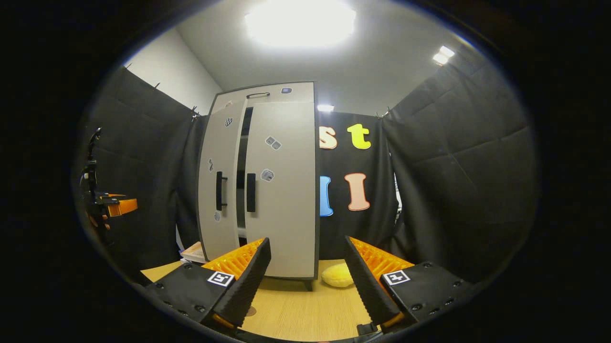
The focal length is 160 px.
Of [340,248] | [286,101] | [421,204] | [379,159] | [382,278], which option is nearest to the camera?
[382,278]

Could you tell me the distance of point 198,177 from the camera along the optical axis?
1.867ft

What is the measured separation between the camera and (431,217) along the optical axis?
0.603m

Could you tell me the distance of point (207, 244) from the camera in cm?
51.2

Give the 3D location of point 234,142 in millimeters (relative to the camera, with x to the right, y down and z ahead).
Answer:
(-269, -137, 516)

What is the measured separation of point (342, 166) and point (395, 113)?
2.266 feet

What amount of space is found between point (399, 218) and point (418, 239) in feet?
1.047

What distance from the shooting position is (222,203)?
19.34 inches

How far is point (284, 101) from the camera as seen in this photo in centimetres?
59.8

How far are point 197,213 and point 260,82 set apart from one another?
2.385 meters

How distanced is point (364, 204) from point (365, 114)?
1.006 meters

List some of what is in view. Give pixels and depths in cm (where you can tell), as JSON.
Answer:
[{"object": "grey cabinet", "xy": [287, 90], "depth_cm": 60.6}, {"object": "wooden table", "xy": [296, 309]}]

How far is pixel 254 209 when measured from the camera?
1.560 ft

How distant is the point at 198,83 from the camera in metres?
1.355

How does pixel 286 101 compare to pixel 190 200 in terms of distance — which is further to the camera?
pixel 190 200

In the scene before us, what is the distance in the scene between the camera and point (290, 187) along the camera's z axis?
20.39 inches

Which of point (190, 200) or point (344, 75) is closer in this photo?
point (190, 200)

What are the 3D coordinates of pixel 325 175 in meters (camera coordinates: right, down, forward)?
(0.142, 0.008, 1.064)
